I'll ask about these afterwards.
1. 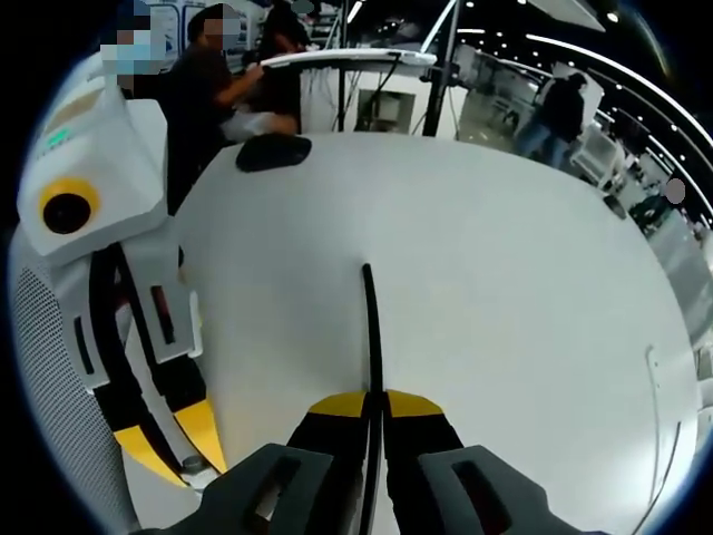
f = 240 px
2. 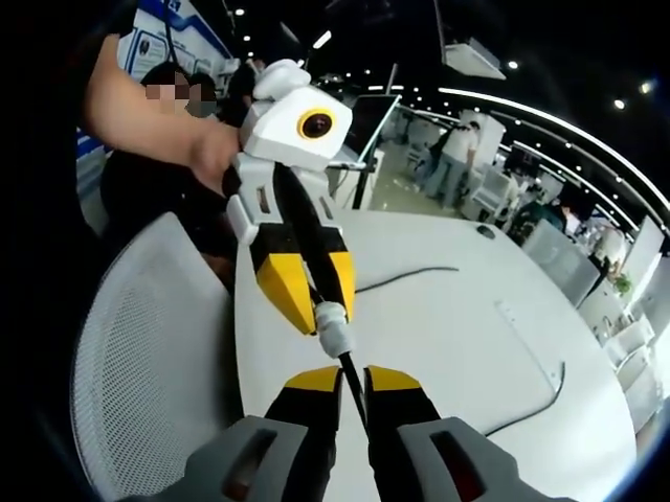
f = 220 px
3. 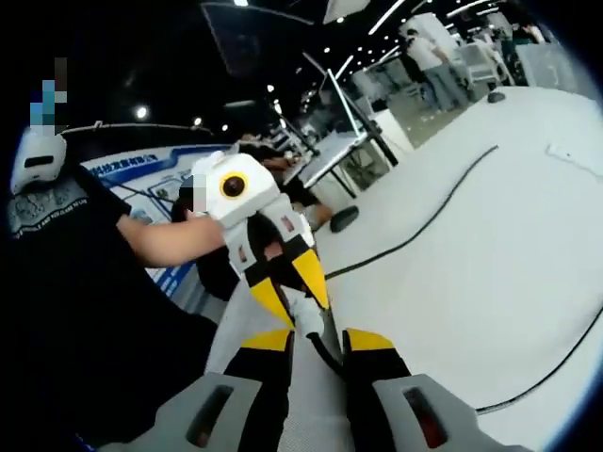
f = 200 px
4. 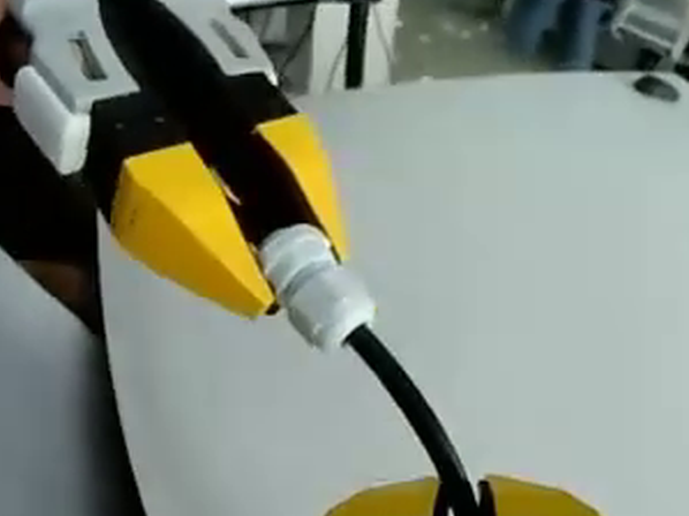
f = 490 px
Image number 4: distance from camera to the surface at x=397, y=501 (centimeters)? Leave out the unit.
9.0

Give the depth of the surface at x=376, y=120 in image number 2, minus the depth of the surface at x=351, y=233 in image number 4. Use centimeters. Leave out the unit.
12.3

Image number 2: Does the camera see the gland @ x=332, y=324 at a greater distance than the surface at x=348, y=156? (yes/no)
no

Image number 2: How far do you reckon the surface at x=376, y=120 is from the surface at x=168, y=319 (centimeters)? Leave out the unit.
66.0

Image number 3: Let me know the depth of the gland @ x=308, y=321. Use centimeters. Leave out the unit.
12.6

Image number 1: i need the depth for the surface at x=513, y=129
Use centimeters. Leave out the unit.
278.4

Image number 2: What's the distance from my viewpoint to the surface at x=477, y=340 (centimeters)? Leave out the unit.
36.4

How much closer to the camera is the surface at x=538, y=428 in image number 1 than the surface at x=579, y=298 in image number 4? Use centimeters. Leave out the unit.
26.0

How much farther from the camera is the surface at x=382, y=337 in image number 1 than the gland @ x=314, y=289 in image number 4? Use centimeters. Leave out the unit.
2.8

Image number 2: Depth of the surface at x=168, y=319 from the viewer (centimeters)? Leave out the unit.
20.1

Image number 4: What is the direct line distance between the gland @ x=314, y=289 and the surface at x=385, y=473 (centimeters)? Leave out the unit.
18.7

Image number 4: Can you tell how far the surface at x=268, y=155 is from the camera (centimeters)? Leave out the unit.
13.5

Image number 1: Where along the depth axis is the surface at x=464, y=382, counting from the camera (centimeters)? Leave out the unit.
12.7

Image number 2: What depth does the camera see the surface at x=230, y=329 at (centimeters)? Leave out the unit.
30.7

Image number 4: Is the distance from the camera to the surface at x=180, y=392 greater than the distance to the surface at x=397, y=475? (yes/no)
yes

